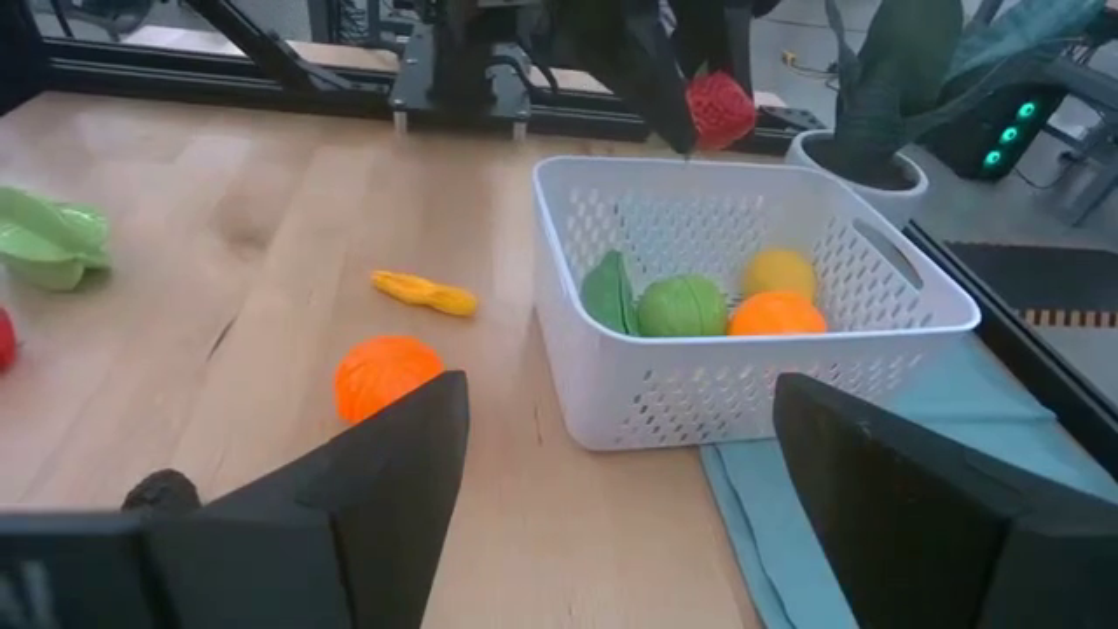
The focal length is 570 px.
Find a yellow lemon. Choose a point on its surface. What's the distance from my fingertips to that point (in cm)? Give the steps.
Where the fingertips would meet: pixel (612, 406), depth ≈ 10.9 cm
Yellow lemon: pixel (778, 269), depth ≈ 34.7 cm
Forward = object depth - fingertip depth = 34.7 - 10.9 = 23.8 cm
Right of the fingertips ≈ 12.4 cm
Down from the fingertips ≈ -4.3 cm
Distance = √(forward² + right² + down²) = √(23.8² + 12.4² + (-4.3)²) = 27.2 cm
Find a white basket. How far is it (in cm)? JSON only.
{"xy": [654, 392], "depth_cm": 24.1}
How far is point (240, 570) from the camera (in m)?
0.05
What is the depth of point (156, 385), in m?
0.27
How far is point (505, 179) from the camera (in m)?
0.47
